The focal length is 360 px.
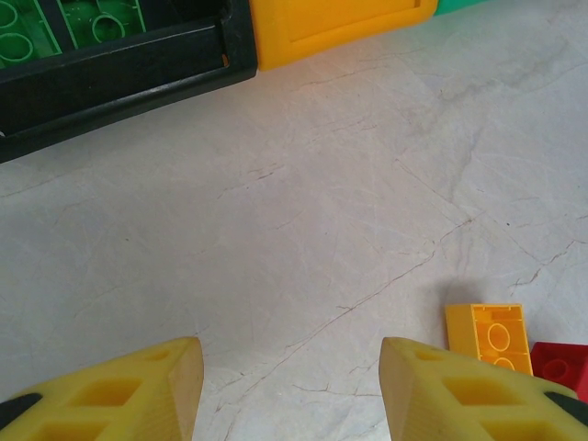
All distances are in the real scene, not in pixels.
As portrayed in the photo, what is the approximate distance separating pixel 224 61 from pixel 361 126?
3.57 inches

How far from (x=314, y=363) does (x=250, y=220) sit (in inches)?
2.94

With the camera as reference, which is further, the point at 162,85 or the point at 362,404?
the point at 362,404

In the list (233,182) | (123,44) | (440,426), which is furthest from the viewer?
(233,182)

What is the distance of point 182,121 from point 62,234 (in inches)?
3.00

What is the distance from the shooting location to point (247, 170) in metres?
0.18

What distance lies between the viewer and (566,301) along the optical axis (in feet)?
0.72

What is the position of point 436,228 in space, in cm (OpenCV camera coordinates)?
(8.5, 0.4, 20.8)

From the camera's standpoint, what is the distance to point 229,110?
7.51 inches

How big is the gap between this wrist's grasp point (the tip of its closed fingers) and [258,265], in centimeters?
8.4

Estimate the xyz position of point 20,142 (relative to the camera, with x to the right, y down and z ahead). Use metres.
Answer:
(-0.097, -0.029, 0.129)

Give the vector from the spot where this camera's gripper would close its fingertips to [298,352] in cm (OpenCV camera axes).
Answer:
(0.4, 2.6, 7.5)

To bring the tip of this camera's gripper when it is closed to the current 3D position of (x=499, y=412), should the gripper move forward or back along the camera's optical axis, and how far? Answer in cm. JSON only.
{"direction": "back", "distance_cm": 3.5}

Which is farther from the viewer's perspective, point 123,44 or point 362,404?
point 362,404

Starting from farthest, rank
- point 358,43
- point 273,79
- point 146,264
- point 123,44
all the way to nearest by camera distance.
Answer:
point 358,43 > point 273,79 > point 146,264 > point 123,44

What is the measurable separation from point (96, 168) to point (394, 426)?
15.7cm

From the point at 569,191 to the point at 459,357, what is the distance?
23.7cm

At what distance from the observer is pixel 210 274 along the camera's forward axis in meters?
0.17

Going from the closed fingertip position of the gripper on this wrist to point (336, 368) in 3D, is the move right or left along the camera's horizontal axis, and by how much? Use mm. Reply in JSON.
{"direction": "right", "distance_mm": 22}

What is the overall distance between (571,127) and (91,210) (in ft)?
1.06

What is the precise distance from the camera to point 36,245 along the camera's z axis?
150mm

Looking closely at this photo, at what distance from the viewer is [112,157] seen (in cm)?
16.8

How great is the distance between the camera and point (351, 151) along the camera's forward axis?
20.5 centimetres

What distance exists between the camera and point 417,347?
0.08 meters

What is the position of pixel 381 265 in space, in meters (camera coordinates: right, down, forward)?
(0.049, 0.023, 0.192)

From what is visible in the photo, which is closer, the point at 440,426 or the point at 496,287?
the point at 440,426

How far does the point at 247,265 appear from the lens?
0.565ft
